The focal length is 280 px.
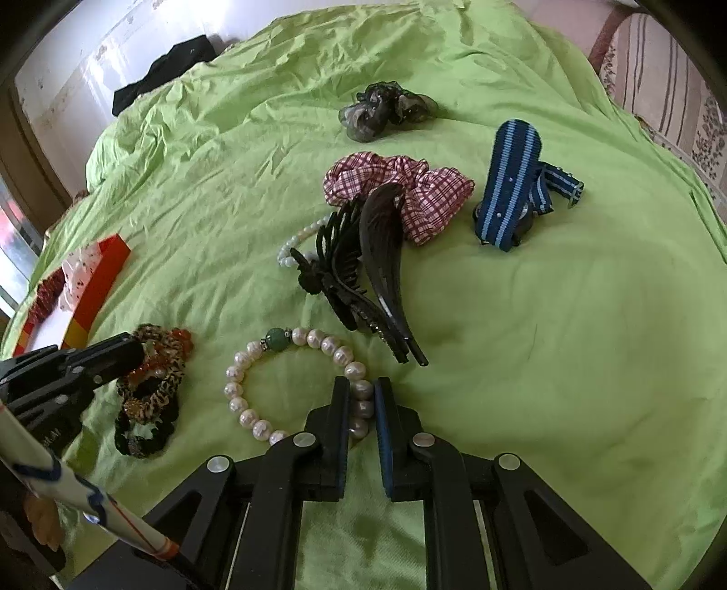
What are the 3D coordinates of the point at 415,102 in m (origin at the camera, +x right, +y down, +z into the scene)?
(0.060, -0.222, 0.228)

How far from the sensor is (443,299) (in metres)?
0.132

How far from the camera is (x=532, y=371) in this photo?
0.332ft

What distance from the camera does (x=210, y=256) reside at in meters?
0.184

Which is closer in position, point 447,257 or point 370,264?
point 370,264

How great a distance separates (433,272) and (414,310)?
2.5 centimetres

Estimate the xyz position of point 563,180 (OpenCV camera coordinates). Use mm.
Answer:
(157, -102, 153)

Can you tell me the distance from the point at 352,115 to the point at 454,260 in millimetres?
224

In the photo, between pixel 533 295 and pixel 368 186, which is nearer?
pixel 533 295

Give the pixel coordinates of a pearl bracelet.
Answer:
(253,356)

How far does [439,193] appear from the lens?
14.5 cm

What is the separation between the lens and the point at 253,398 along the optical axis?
12.3cm

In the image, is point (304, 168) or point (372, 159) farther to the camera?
point (304, 168)

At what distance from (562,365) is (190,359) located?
0.642 ft

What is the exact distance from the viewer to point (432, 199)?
0.145 metres

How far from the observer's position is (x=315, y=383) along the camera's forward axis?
122mm

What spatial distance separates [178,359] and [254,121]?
0.354 meters

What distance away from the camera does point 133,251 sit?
23.4 cm
